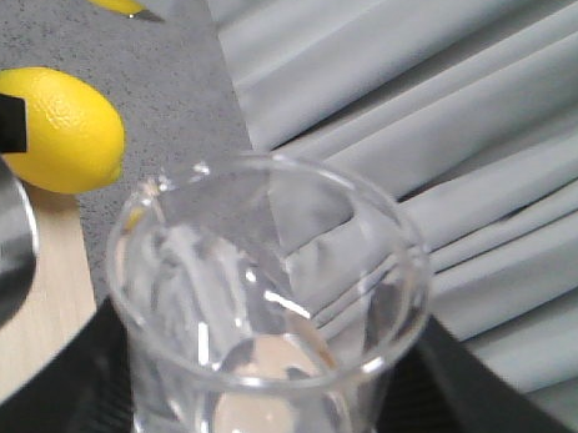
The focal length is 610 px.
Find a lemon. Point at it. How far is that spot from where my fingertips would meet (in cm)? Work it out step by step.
Where the fingertips would meet: pixel (267, 333), depth ~ 11.7 cm
Lemon: pixel (75, 127), depth ~ 33.7 cm
Ahead = object depth - fingertip depth = 33.7 - 11.7 = 22.0 cm
Right of the fingertips ~ -10.5 cm
Down from the fingertips ~ -5.4 cm
Total distance = sqrt(ahead**2 + right**2 + down**2) = sqrt(22.0**2 + (-10.5)**2 + (-5.4)**2) = 25.0 cm
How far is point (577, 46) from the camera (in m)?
0.570
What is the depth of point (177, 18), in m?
0.718
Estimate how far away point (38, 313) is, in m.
0.339
